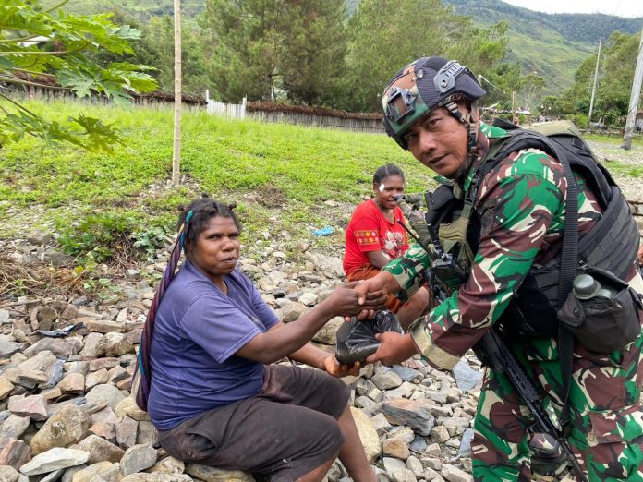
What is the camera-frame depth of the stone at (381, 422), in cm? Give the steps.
Edges: (375, 415), (386, 432)
Real span across the view ≈ 15.0 cm
Apparent span = √((386 − 375)² + (432 − 415)²) = 20 px
Focal length ≈ 460 px
Distance from the camera = focal length × real span ÷ apparent span = 460 × 15.0 ÷ 20 = 345.0 cm
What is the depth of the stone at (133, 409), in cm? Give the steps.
Edges: (127, 396), (149, 421)
Real span across the view ≈ 20.5 cm
Apparent span = √((149 − 127)² + (421 − 396)²) = 33 px
Distance from the camera = focal length × real span ÷ apparent span = 460 × 20.5 ÷ 33 = 285.8 cm
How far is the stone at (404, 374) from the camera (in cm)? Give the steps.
Edges: (389, 368), (422, 379)
Real span across the view ≈ 31.2 cm
Apparent span = √((422 − 389)² + (379 − 368)²) = 35 px
Distance from the camera = focal length × real span ÷ apparent span = 460 × 31.2 ÷ 35 = 410.1 cm
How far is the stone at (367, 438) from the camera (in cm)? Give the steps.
Edges: (352, 406), (372, 462)
Real span across the view ≈ 38.5 cm
Apparent span = √((372 − 352)² + (462 − 406)²) = 59 px
Distance from the camera = focal length × real span ÷ apparent span = 460 × 38.5 ÷ 59 = 300.2 cm
